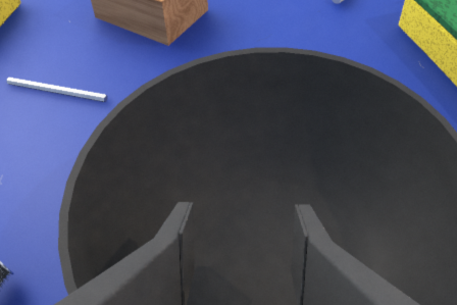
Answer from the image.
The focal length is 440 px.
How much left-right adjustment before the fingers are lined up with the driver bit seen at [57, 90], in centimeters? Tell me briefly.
Approximately 10.1 cm to the left.
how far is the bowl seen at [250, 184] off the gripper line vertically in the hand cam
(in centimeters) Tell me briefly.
0.4 cm up in the tool frame.
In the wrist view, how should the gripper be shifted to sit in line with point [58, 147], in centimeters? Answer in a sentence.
Correction is 9.1 cm to the left and 1.4 cm up.
